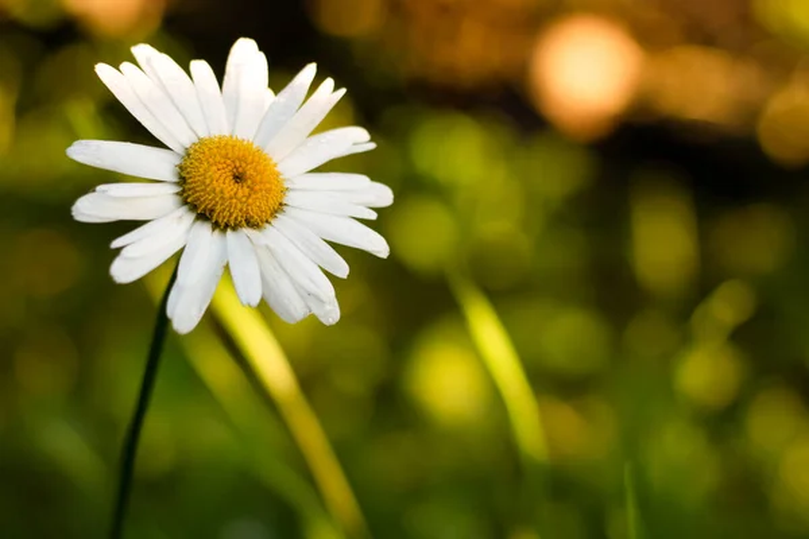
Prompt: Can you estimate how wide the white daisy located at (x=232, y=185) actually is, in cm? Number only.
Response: 5.2

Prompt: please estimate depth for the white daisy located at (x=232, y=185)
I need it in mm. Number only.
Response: 197

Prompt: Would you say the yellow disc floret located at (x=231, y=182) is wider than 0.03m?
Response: no

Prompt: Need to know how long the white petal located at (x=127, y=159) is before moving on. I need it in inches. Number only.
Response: 0.6

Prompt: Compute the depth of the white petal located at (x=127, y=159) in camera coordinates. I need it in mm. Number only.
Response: 187

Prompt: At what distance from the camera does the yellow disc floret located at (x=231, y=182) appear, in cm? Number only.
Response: 19.7

